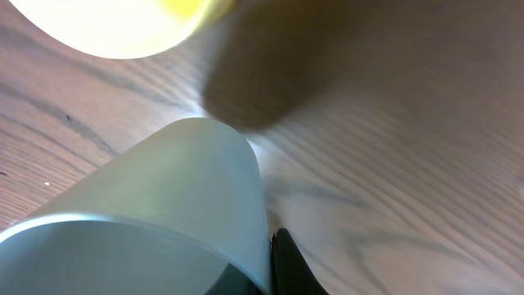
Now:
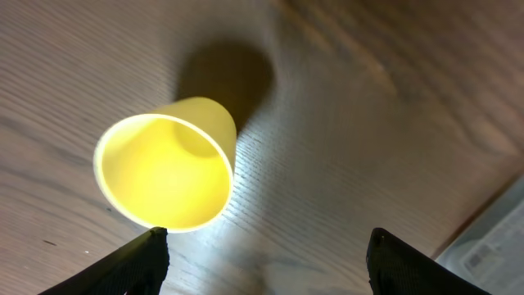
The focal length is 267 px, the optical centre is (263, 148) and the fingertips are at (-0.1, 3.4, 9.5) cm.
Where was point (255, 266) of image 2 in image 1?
[268, 198]
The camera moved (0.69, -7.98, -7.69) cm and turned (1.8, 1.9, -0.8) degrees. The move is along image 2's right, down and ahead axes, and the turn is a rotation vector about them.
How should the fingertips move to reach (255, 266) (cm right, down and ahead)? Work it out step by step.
In image 1: (268, 198)
Lens distortion: small
With the camera's turn undone = (268, 198) rotated by (-1.8, -1.9, 0.8) degrees = (258, 207)
Shift in y = 207 - 266 = -59 px
Pixels from centre = 207 - 148 = 59 px
Depth = (focal length * move down - pixels from centre * move ahead) / shift = (267 * (-7.98) - 59 * (-7.69)) / (-59) = (-2130.66 - (-453.71)) / (-59) = -1676.95 / (-59) = 28.4 cm
Right of the camera ~ -1.0 cm
Down from the camera ~ 12.7 cm
Offset = (right, down, depth) - fingertips = (-1.0, 12.7, 28.4) - (-0.1, 3.4, 9.5) = (-0.9, 9.3, 18.9) cm
If I closed now, would that point be between the fingertips? no
